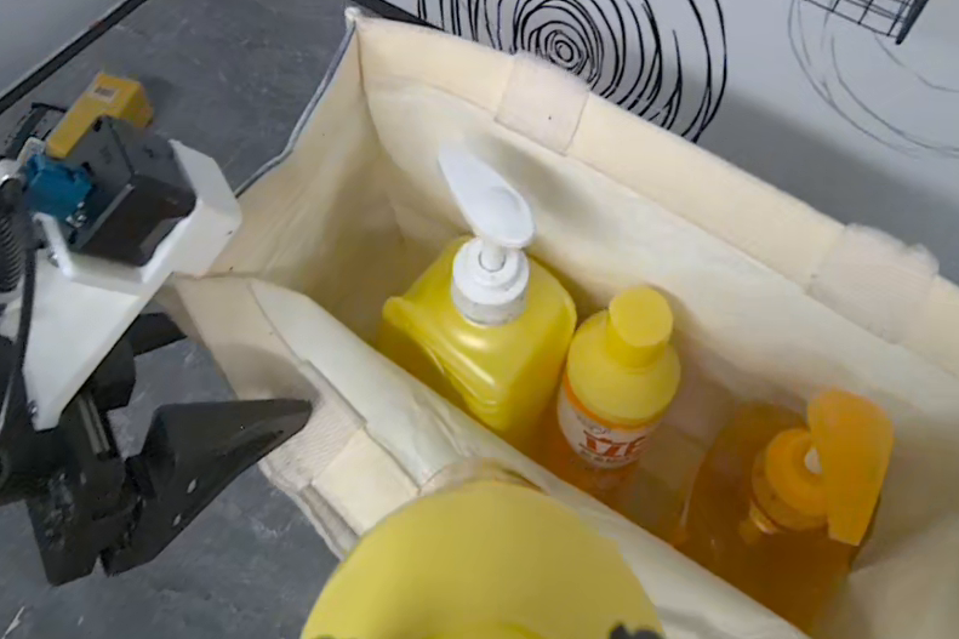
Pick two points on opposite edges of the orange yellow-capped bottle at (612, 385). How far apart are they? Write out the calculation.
Physical size ≈ 5.0 cm
Endpoints: (566, 363), (665, 412)
Size in pixels = √((665 − 566)² + (412 − 363)²) = 110 px
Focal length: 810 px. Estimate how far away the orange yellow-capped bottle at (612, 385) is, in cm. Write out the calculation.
Depth = focal length × physical size / size in pixels = 810 × 5.0 / 110 = 36.8 cm
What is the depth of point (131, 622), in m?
0.502
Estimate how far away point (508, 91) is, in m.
0.388
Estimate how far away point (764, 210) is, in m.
0.351
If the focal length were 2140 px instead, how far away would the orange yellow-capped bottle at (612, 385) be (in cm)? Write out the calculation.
Depth = focal length × physical size / size in pixels = 2140 × 5.0 / 110 = 97.3 cm
